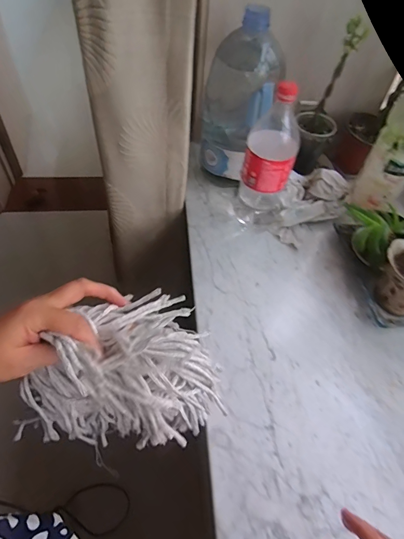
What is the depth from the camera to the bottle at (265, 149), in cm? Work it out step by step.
Opposite edges: (294, 82), (251, 208)
Real size parallel to the image plane: about 24.1 cm
Apparent size = sqrt((294 - 251)^2 + (208 - 82)^2) = 133 px
Focal length: about 370 px
Distance from the camera = focal length * real size / apparent size = 370 * 24.1 / 133 = 67.0 cm
